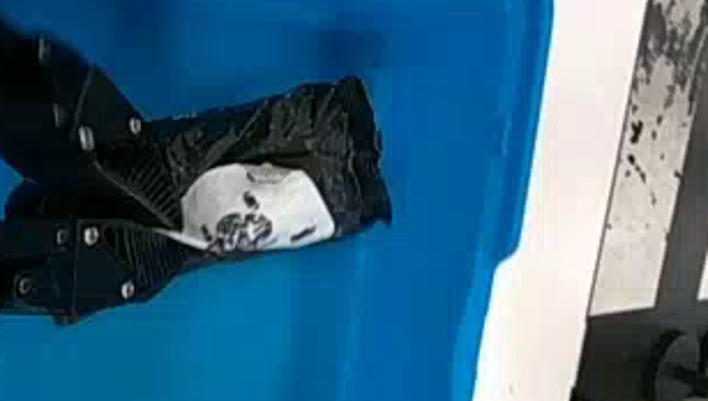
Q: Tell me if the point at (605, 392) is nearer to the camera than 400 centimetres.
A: Yes.
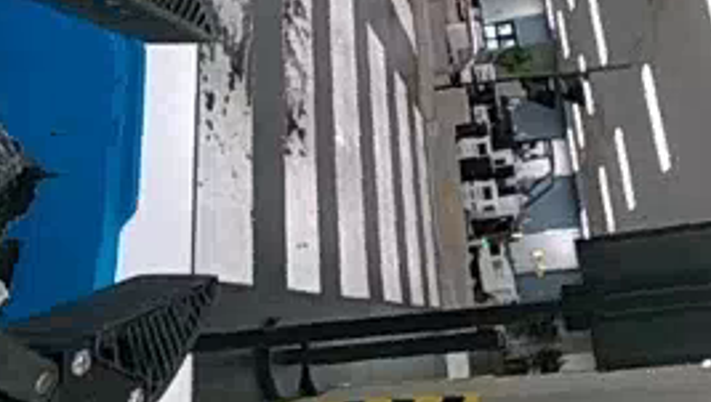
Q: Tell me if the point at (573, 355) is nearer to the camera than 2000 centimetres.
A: Yes.
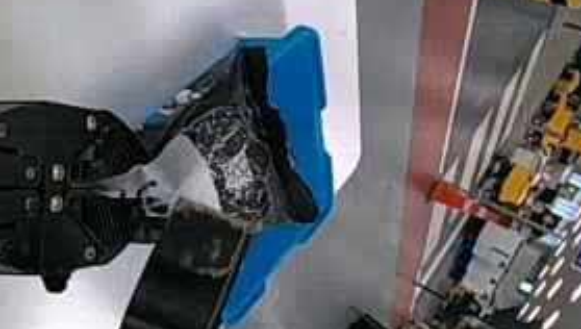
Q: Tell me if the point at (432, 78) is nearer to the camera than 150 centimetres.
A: No.
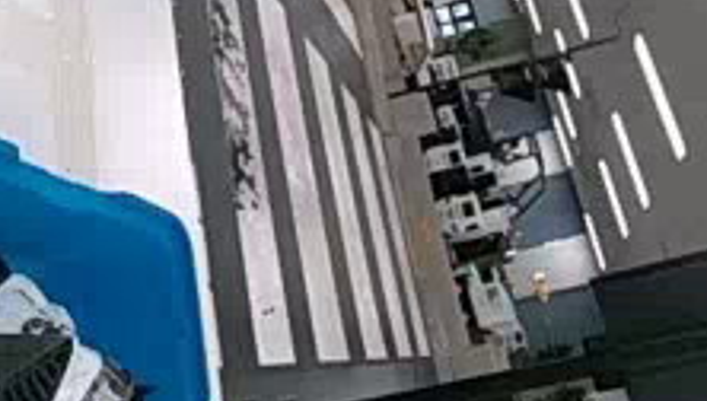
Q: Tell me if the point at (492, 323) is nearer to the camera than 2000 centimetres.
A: Yes.
